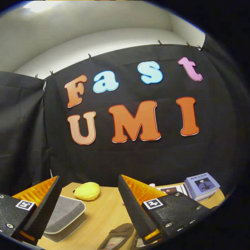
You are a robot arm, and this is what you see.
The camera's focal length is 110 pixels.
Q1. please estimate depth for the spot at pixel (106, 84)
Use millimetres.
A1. around 951 mm

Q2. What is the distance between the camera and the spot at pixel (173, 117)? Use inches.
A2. around 32.3 in

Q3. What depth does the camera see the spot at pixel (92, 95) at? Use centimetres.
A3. around 97.6 cm

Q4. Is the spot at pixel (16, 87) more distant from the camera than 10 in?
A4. yes

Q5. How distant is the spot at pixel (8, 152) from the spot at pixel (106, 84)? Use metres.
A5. around 1.143 m

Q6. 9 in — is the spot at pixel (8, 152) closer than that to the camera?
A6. no

